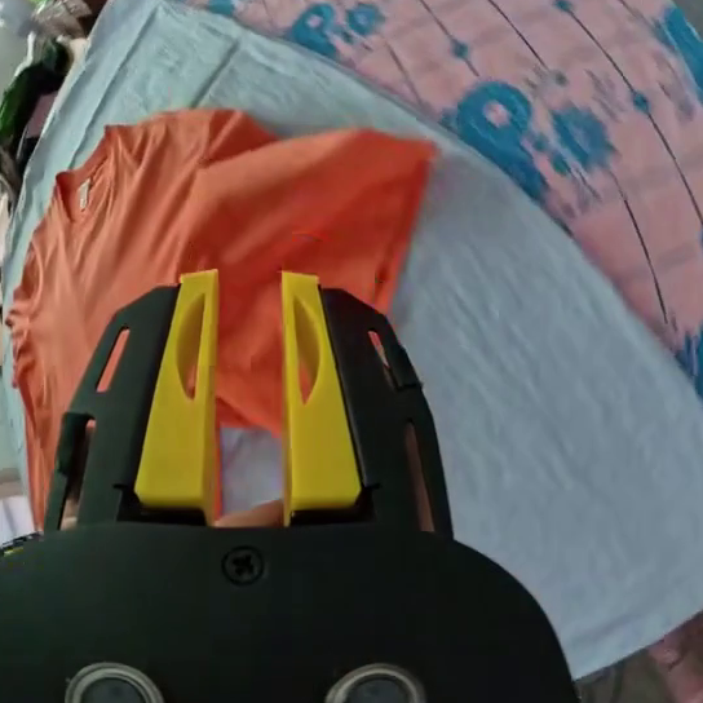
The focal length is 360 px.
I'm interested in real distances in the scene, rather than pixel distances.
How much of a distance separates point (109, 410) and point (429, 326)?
14.6cm

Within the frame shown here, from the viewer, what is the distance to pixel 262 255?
0.209 m

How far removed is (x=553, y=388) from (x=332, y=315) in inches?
4.51

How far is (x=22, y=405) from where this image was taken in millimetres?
500

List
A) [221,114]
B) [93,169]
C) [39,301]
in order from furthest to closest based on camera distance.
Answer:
[39,301] > [93,169] > [221,114]

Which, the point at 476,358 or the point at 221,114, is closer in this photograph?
the point at 476,358

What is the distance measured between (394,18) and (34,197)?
73.4cm

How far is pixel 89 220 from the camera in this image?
0.341 m

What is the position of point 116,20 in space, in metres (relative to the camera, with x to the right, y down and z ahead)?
(-0.346, -0.534, 0.332)

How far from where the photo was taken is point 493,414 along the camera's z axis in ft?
0.546

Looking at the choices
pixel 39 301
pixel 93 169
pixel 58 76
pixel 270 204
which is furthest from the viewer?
pixel 58 76

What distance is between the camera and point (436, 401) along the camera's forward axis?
17.8 cm

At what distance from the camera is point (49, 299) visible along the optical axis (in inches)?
15.74

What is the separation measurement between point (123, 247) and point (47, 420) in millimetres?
334

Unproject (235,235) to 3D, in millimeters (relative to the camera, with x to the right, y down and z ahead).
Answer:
(-70, -71, 207)

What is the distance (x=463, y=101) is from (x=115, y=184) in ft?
1.172

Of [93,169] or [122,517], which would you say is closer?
[122,517]

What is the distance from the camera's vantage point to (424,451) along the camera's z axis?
0.078 meters

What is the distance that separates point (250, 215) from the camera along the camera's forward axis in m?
0.196

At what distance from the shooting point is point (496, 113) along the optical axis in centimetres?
15.9

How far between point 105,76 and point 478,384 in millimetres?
617

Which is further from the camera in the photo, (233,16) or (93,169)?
(93,169)

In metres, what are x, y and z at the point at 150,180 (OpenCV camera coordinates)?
(-0.185, -0.161, 0.278)
